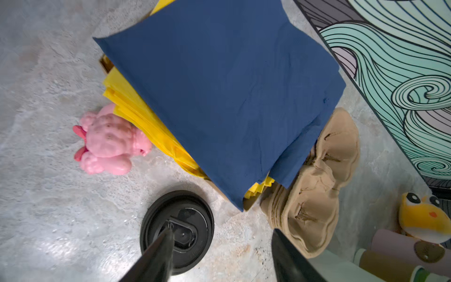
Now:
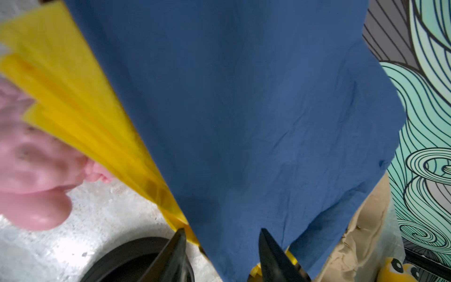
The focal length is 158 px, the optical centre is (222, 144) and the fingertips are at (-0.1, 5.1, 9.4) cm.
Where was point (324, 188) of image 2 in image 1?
[286, 129]
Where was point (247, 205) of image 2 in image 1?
[229, 150]
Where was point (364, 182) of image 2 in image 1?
[316, 118]
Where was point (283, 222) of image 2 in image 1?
[259, 158]
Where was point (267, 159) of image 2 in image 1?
[236, 118]
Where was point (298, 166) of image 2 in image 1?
[261, 118]
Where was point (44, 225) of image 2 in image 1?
[122, 171]
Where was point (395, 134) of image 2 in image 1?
[333, 78]
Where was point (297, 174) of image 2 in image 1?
[262, 124]
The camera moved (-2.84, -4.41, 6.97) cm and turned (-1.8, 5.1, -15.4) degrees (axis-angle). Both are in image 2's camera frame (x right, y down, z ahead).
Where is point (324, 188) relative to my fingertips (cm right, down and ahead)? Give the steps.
Match in image 1: (286, 129)
Lens distortion: small
Corrected for the turn = (286, 129) rotated by (1.8, -5.1, 15.4) degrees = (273, 140)
Shift in x = 273 − 324 = -51 px
Pixels from centre = 273 − 222 = 51 px
Depth = (focal length × move right − pixels from centre × move ahead) / shift = (158 × (-2.84) − 51 × 6.97) / (-51) = (-448.72 − 355.47) / (-51) = -804.19 / (-51) = 15.8 cm
Right of the camera ≈ 10.3 cm
Down from the camera ≈ 4.0 cm
Offset = (right, down, depth) − fingertips = (10.3, 4.0, 15.8) − (-0.1, 5.1, 9.4) = (10.4, -1.1, 6.4) cm
Would the fingertips close on that exact spot? no
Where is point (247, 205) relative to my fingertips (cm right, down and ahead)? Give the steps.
Match in image 1: (229, 150)
Lens distortion: small
Corrected for the turn = (229, 150) rotated by (1.8, -5.1, 15.4) degrees = (214, 145)
Shift in y = 145 − 205 = -60 px
Pixels from centre = 145 − 144 = 1 px
Depth = (focal length × move down − pixels from centre × move ahead) / shift = (158 × (-4.41) − 1 × 6.97) / (-60) = (-696.78 − 6.97) / (-60) = -703.75 / (-60) = 11.7 cm
Right of the camera ≈ 1.9 cm
Down from the camera ≈ 4.2 cm
Offset = (right, down, depth) − fingertips = (1.9, 4.2, 11.7) − (-0.1, 5.1, 9.4) = (2.0, -0.9, 2.3) cm
Would the fingertips close on that exact spot? no
